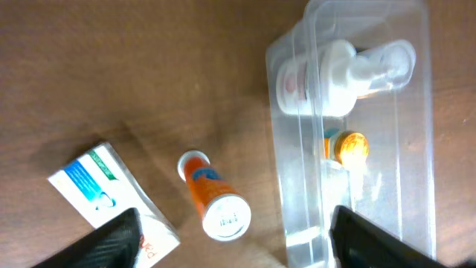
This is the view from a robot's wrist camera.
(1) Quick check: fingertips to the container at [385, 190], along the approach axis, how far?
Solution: 21.7 centimeters.
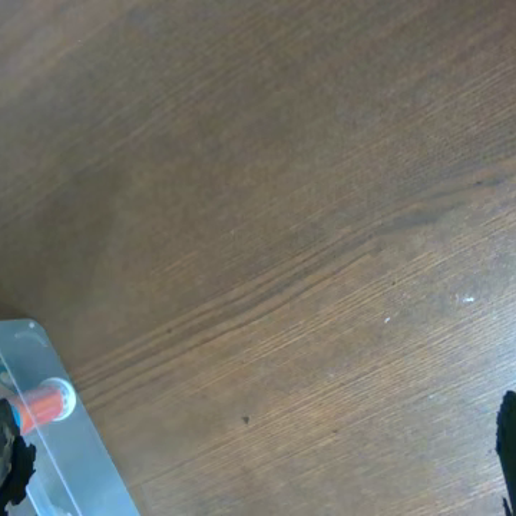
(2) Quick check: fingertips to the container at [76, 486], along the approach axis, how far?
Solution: 15.7 centimeters.
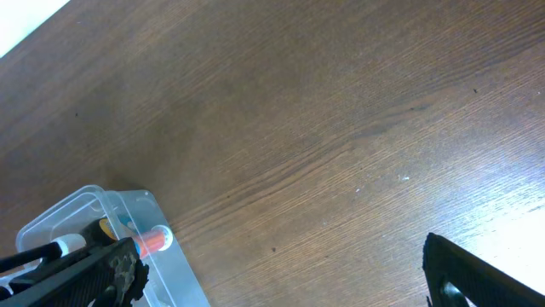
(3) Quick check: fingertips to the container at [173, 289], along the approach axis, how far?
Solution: 15.6 centimeters.
